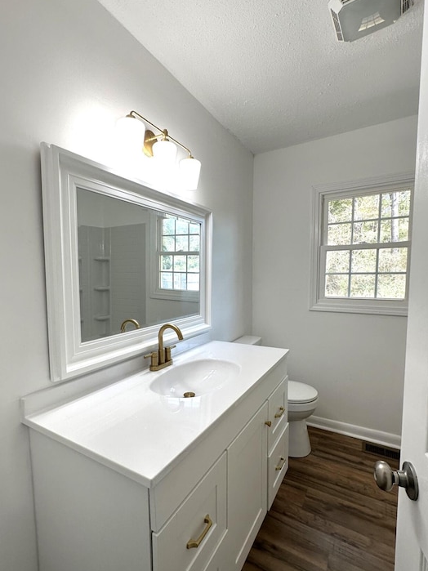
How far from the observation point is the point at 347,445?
2208 millimetres

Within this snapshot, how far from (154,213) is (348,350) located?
1875mm

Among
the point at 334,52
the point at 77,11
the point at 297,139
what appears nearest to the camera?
the point at 77,11

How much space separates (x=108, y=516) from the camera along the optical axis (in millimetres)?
716

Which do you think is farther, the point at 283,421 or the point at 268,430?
the point at 283,421

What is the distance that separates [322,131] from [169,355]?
2072 millimetres

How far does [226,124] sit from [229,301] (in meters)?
1.33

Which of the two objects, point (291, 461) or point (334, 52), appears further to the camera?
point (291, 461)

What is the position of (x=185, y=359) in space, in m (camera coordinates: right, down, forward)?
(-0.16, 0.42, 1.57)

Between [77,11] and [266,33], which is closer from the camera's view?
[77,11]

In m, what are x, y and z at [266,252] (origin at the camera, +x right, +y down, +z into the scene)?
(0.47, -0.29, 2.65)

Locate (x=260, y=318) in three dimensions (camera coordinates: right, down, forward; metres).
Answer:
(0.43, 0.33, 2.70)

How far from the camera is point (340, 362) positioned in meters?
2.38

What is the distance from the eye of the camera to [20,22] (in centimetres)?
89

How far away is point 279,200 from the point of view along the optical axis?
2581mm

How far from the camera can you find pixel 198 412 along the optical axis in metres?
0.95

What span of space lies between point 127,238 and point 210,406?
2.73ft

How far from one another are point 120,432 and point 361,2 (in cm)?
188

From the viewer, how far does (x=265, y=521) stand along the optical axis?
1.49m

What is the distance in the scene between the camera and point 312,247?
2.46 meters

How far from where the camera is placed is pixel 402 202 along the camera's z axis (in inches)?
89.3

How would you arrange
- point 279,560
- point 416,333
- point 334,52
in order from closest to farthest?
1. point 416,333
2. point 279,560
3. point 334,52

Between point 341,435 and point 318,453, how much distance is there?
36 cm
